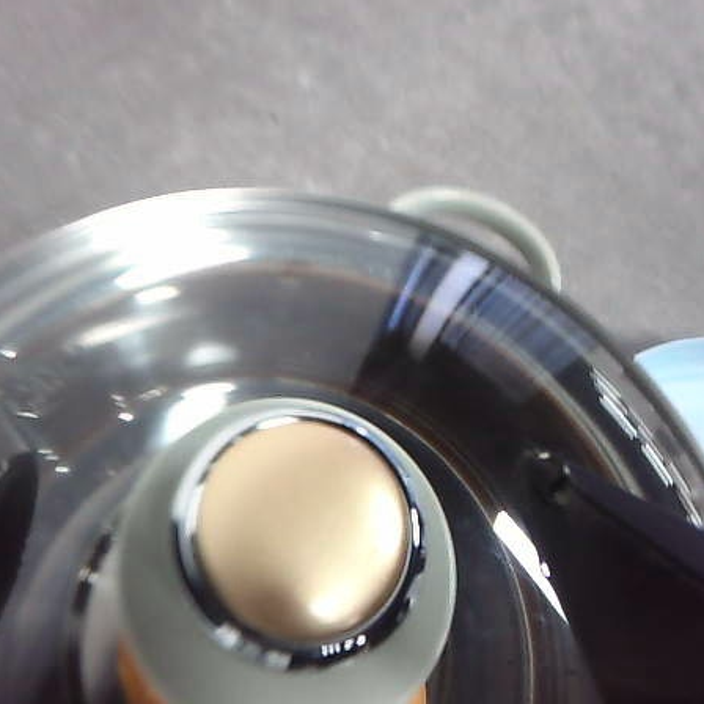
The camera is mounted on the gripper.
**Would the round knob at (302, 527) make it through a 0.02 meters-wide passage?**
No.

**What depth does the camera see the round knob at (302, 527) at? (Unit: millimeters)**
Looks like 130 millimeters.

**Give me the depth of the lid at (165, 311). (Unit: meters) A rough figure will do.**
Estimated at 0.23 meters.

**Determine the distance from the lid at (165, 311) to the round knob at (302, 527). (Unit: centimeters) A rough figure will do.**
Approximately 12 centimeters.

